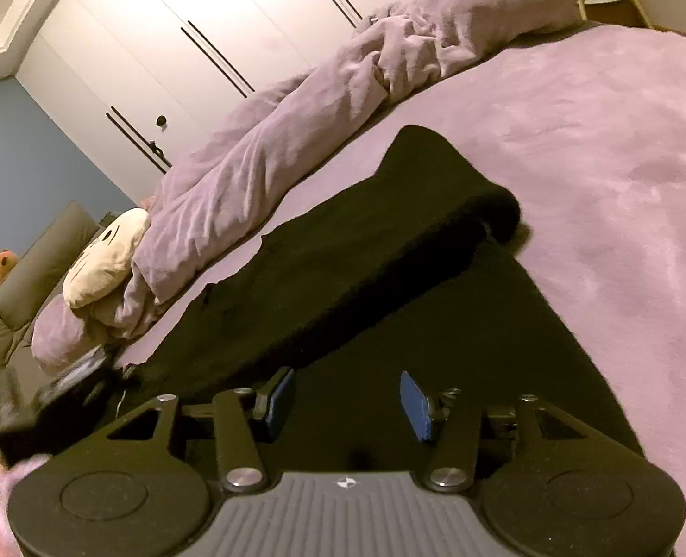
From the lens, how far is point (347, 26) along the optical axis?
168.0 cm

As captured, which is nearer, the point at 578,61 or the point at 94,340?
the point at 578,61

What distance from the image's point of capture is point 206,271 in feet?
2.16

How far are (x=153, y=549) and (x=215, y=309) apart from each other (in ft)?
1.51

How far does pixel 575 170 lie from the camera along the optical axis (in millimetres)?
219

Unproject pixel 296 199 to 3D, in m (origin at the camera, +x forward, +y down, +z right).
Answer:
(0.573, -0.133, -0.078)

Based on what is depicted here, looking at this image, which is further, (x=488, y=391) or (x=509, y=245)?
(x=509, y=245)

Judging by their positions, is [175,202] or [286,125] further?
[175,202]

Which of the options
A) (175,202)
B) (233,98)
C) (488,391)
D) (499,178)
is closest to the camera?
(488,391)

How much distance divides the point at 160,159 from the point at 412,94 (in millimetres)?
2135

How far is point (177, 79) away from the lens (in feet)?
5.87

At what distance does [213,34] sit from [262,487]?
235.2cm

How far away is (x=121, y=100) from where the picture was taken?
5.896 feet

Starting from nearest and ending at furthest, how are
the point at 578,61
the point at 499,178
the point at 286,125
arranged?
the point at 499,178 < the point at 578,61 < the point at 286,125

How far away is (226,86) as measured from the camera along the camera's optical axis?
73.50 inches

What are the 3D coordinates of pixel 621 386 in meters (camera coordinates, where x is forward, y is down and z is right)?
(0.117, 0.049, 0.131)

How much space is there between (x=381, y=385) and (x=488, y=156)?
0.806ft

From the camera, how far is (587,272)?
0.546 feet

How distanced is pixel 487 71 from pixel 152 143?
7.536ft

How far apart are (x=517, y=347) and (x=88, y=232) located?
2077 millimetres

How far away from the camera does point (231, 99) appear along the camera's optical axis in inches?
75.89

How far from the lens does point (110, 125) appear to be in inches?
74.47

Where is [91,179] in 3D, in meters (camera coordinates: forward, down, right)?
(1.984, -0.750, -1.851)
